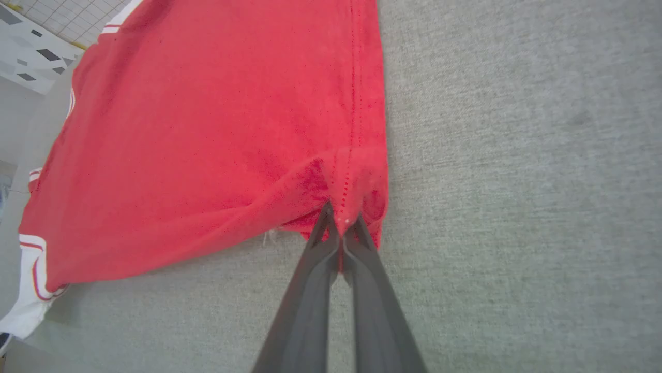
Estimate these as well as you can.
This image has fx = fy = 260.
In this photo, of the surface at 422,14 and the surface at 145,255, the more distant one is the surface at 145,255.
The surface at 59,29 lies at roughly 91.3 cm from the camera.
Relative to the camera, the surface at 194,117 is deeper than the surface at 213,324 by 4.3 cm.
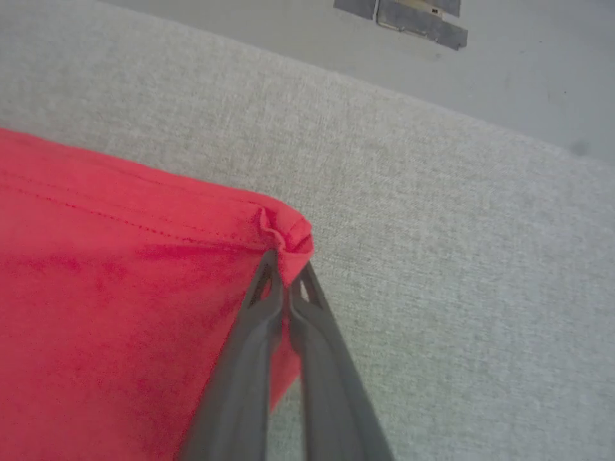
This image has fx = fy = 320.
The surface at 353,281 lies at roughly 14.7 cm from the camera.
